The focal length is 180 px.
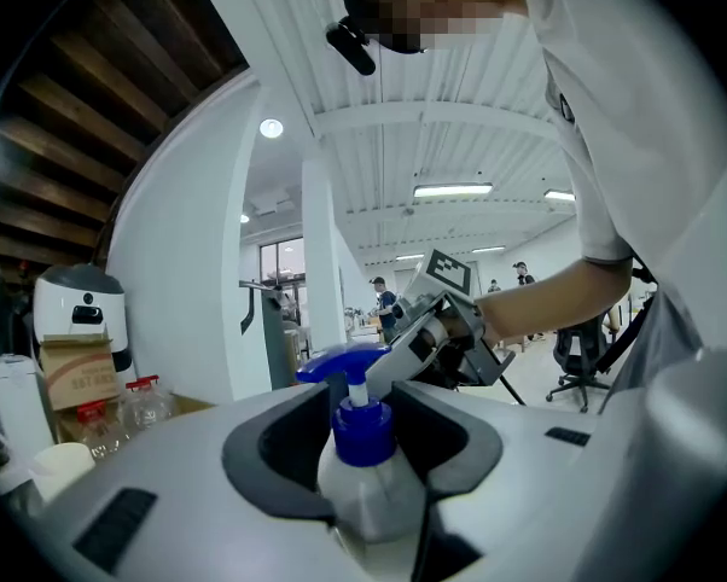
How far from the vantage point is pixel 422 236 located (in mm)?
4447

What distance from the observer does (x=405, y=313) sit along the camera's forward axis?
0.210 metres

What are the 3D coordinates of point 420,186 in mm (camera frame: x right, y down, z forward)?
(741, -1356, 2120)

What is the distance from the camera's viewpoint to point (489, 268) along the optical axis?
4.308 meters

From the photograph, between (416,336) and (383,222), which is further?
(383,222)

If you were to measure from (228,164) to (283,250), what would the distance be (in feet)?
16.198

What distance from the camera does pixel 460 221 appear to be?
3717 mm

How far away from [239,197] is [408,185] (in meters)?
2.570

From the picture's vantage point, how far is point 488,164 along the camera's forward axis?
203.0 centimetres

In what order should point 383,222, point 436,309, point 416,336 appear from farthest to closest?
point 383,222 > point 436,309 > point 416,336

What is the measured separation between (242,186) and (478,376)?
104.3 cm

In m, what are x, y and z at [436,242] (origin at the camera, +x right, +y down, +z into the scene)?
(1.934, -1.303, 4.562)

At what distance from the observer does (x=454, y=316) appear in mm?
171

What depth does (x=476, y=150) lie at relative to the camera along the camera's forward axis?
70.83 inches

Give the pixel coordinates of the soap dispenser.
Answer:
(364, 505)

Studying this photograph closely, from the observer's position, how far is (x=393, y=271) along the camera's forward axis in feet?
16.196

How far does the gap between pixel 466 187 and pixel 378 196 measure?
53.24 inches
